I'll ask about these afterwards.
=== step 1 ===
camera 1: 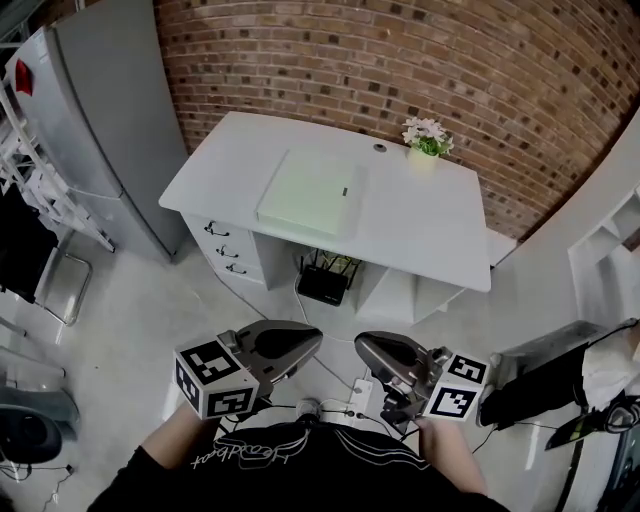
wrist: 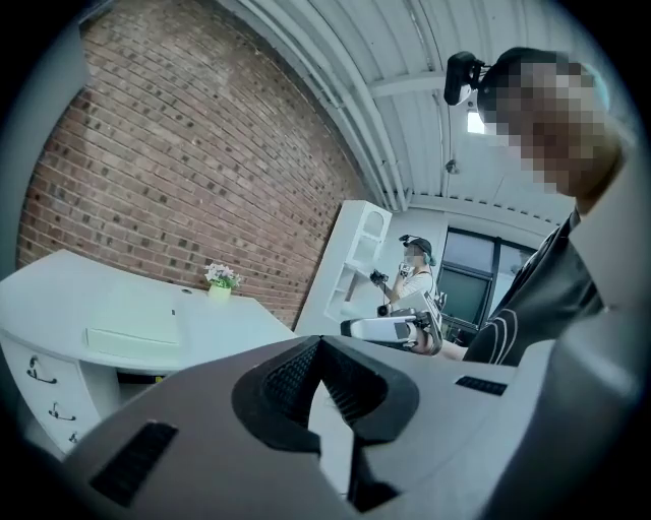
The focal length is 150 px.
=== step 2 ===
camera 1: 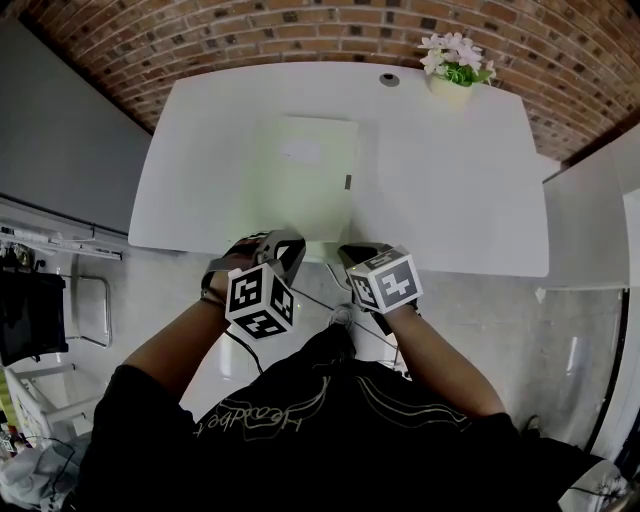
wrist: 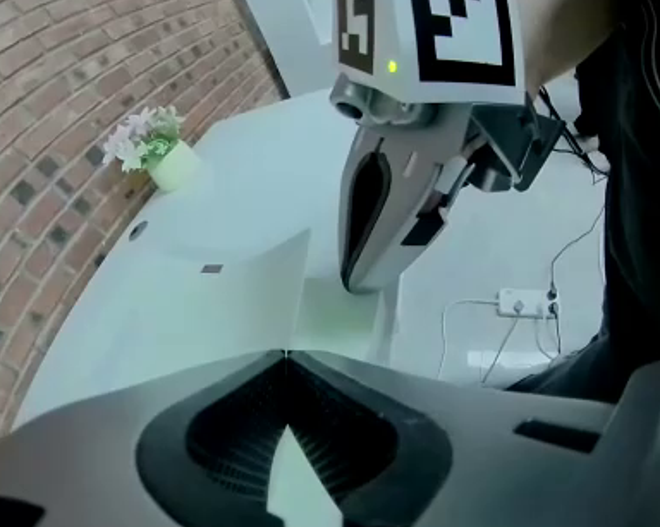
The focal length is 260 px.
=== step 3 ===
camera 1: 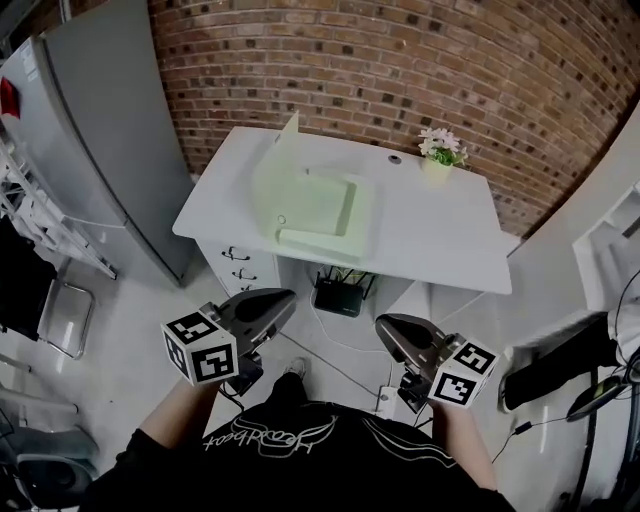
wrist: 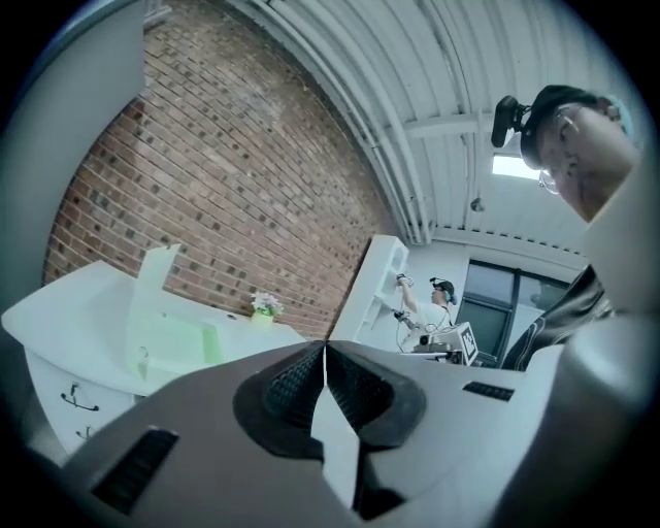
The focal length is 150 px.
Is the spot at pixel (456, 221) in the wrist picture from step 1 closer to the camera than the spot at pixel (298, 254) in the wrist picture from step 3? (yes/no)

no

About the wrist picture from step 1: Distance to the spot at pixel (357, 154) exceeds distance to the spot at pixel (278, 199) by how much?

~0.56 metres

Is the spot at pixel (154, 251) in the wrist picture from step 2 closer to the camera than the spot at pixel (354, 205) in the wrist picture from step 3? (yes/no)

yes

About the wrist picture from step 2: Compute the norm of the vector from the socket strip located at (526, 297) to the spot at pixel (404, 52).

~1.07 metres

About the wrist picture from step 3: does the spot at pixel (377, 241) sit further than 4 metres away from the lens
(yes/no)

no

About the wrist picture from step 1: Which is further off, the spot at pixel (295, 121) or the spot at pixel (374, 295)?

the spot at pixel (374, 295)

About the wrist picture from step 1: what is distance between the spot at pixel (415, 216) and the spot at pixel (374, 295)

~1.51 metres

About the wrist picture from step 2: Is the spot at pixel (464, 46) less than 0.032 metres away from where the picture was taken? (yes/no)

no

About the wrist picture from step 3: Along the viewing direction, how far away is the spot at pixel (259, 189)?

~0.82 metres

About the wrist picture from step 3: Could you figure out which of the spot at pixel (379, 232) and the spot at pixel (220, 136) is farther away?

the spot at pixel (379, 232)

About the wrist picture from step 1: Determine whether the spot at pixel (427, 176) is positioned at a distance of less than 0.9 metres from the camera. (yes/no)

no

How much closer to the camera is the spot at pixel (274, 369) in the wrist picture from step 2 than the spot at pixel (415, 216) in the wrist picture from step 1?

2.21 metres

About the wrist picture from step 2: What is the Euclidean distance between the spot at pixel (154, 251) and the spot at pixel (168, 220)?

~0.08 metres

